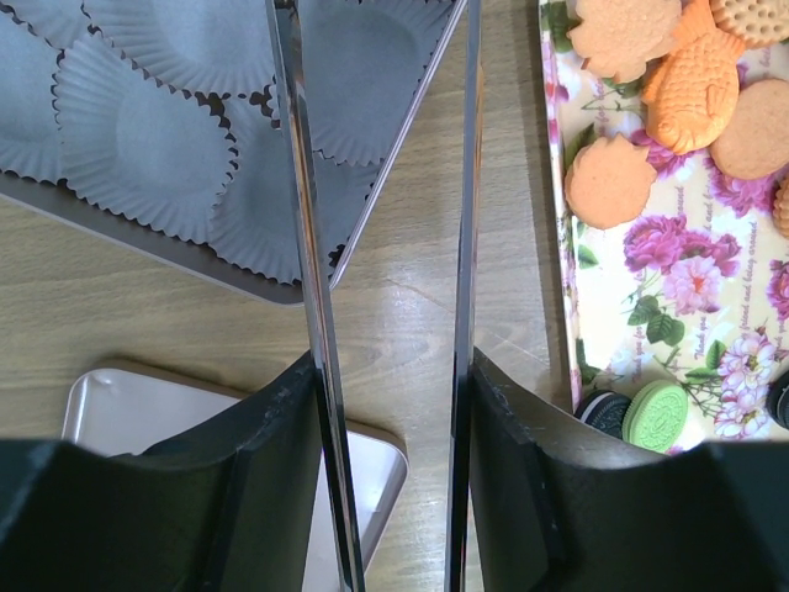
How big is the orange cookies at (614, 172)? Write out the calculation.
Physical size ≈ 3.9 cm
Endpoints: (588, 223), (630, 142)
Size in pixels = √((630 - 588)² + (223 - 142)²) = 91 px
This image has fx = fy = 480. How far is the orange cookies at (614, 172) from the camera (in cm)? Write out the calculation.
Distance from the camera = focal length × physical size / size in pixels = 480 × 3.9 / 91 = 20.6 cm
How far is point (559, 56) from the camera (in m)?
0.210
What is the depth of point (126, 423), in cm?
26.3
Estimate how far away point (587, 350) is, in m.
0.262
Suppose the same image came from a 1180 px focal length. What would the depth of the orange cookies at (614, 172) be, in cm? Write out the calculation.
Distance from the camera = focal length × physical size / size in pixels = 1180 × 3.9 / 91 = 50.6 cm
